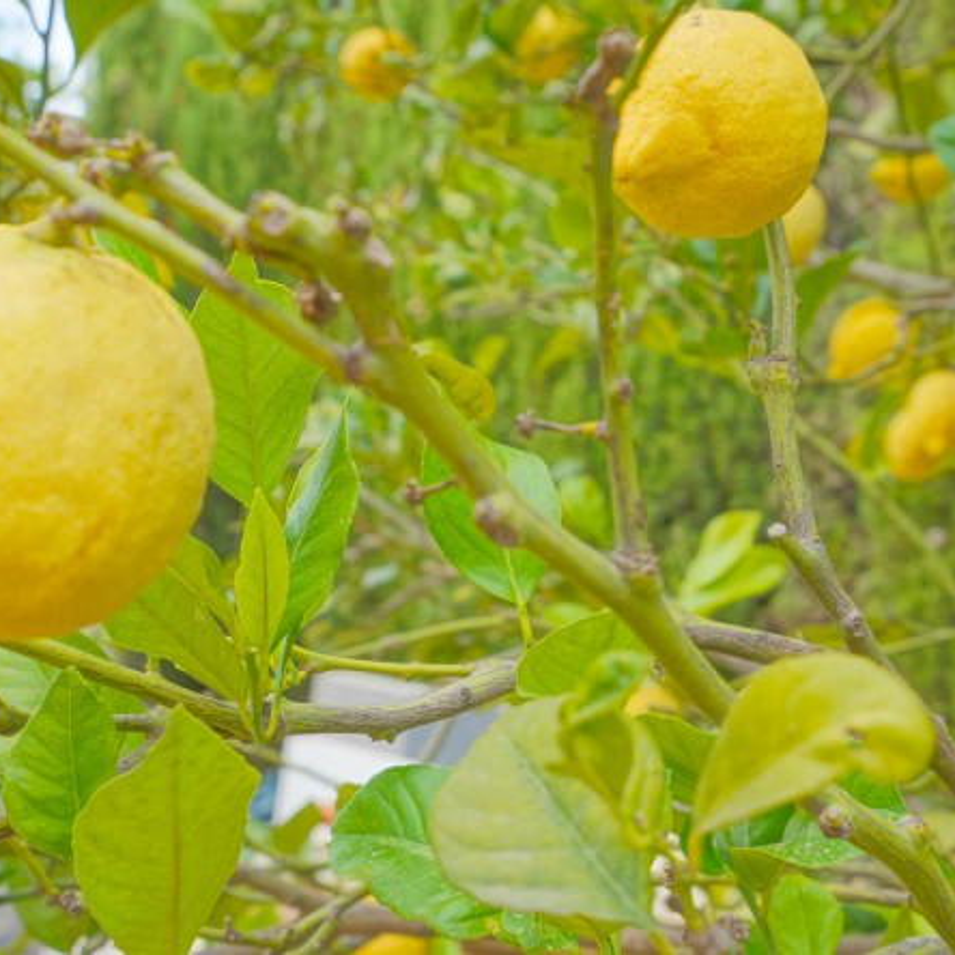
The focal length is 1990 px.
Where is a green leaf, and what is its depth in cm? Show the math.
Location: (252, 388)
Opposite edges: (241, 254), (263, 491)
Size in pixels = sqrt((263 - 241)^2 + (491 - 254)^2) = 238 px
True size ≈ 5.8 cm
Depth = focal length * true size / size in pixels = 1990 * 5.8 / 238 = 48.5 cm
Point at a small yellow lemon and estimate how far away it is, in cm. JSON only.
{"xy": [11, 446], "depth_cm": 37.7}
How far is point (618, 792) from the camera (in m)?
0.376
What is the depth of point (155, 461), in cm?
38.5
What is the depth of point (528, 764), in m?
0.383
